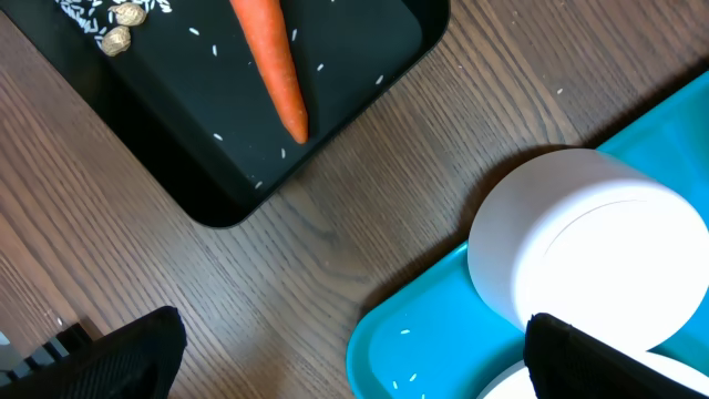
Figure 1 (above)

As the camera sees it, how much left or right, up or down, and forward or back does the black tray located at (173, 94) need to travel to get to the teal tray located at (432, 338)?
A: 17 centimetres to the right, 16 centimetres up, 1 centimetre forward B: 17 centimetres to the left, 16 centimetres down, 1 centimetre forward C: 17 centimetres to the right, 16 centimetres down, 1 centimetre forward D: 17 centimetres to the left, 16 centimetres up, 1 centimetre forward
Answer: C: 17 centimetres to the right, 16 centimetres down, 1 centimetre forward
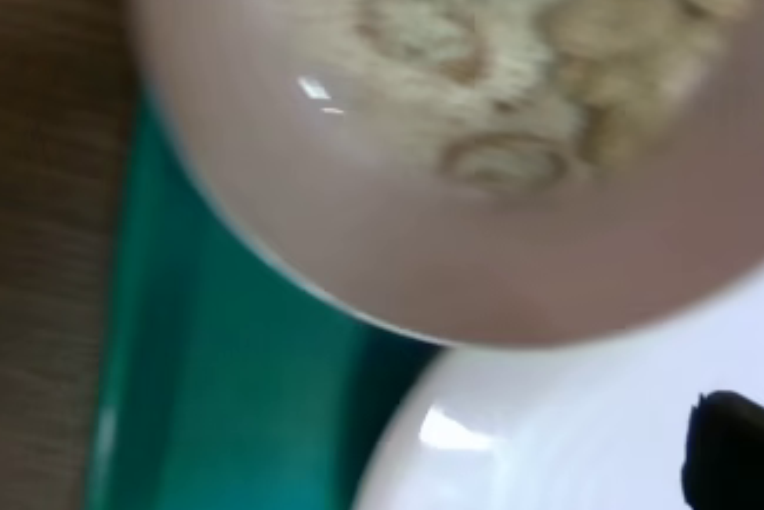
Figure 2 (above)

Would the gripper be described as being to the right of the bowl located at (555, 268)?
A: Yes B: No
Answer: B: No
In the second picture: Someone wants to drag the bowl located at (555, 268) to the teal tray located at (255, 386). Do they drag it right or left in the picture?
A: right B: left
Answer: B: left
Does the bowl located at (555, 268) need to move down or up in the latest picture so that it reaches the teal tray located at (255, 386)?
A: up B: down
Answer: B: down
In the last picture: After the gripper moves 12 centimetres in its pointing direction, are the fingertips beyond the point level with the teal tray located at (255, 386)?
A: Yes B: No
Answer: A: Yes
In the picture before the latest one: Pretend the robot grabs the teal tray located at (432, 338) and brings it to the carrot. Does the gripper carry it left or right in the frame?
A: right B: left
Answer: B: left
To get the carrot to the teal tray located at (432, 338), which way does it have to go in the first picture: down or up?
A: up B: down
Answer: B: down
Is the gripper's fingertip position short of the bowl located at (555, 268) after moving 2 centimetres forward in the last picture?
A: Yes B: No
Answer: A: Yes
